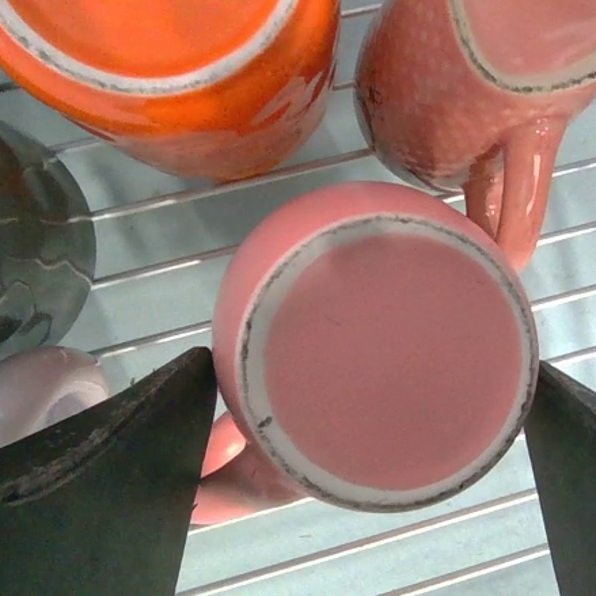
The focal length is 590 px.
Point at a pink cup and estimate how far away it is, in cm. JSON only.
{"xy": [376, 342], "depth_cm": 11.6}
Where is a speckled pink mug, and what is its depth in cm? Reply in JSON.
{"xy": [496, 50], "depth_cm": 12.3}
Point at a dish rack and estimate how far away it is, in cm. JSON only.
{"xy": [304, 565], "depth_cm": 26.0}
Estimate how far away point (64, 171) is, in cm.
19.3
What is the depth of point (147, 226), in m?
0.24
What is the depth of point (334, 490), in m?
0.12
